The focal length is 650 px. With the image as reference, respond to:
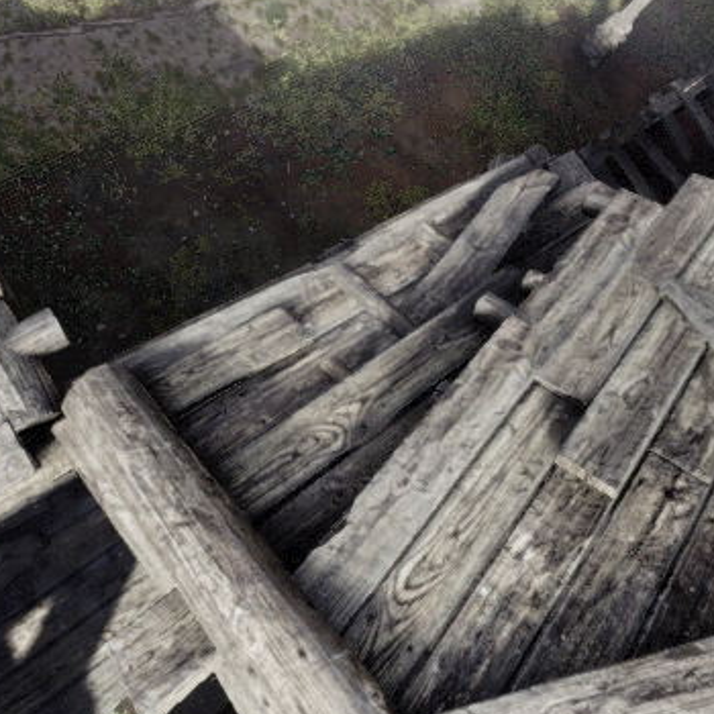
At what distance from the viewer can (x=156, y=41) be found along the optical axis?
11232mm

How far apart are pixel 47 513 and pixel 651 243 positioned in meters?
6.23

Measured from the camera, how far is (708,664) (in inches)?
117

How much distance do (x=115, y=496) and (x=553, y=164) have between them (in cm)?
468

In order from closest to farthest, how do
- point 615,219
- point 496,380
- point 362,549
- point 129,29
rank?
point 362,549 < point 496,380 < point 615,219 < point 129,29

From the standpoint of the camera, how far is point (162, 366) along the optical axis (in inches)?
188

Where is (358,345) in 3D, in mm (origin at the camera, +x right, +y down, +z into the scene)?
(36, -109, 4861)

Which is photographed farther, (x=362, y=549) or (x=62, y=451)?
(x=62, y=451)

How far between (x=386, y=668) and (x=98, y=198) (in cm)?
911

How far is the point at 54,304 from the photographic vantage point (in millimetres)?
9976

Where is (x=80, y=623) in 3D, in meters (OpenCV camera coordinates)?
(-2.52, 2.43, 7.11)

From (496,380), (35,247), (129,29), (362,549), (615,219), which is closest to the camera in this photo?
(362,549)

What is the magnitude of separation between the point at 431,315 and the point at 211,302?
20.4ft

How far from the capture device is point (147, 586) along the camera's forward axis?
7313 millimetres

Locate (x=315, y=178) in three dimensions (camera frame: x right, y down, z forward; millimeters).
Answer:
(-699, -3217, 11531)

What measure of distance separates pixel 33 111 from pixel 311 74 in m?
4.54

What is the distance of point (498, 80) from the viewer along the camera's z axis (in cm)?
1343

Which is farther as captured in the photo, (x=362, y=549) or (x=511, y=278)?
(x=511, y=278)

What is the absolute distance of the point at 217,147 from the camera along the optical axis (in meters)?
11.2

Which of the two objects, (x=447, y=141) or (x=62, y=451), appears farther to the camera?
(x=447, y=141)

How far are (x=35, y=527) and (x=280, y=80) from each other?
320 inches

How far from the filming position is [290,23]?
1213cm

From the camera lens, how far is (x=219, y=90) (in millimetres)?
11409
